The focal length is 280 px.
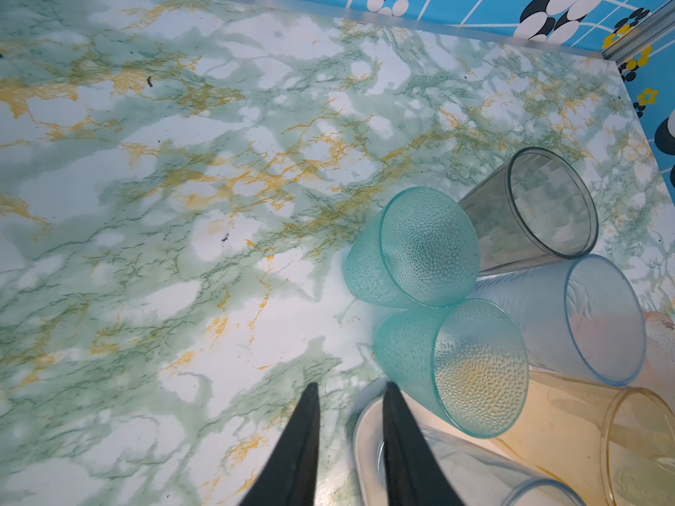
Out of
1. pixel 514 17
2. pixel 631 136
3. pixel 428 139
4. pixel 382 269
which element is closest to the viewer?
pixel 382 269

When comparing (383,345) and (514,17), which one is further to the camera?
(514,17)

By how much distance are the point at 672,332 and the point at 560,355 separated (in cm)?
24.7

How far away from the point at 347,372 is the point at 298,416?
206 mm

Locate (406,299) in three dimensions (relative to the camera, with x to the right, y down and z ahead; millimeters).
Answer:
(45, 27, 180)

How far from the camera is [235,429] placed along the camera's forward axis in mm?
240

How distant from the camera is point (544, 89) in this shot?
449 millimetres

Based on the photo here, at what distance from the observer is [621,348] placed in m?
0.207

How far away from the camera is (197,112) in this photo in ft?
0.901

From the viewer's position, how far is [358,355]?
28.0cm

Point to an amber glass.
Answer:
(628, 464)

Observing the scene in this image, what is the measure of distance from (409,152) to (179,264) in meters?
0.273

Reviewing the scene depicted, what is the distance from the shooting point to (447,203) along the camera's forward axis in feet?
0.658

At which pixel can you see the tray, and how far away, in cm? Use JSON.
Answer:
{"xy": [366, 438], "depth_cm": 26.3}

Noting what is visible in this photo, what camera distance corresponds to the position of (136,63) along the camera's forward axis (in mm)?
266

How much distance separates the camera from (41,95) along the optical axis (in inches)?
9.43

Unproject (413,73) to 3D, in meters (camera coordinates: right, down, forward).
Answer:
(0.104, -0.228, 0.368)

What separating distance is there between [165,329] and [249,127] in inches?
7.49

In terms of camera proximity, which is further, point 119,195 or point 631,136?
point 631,136
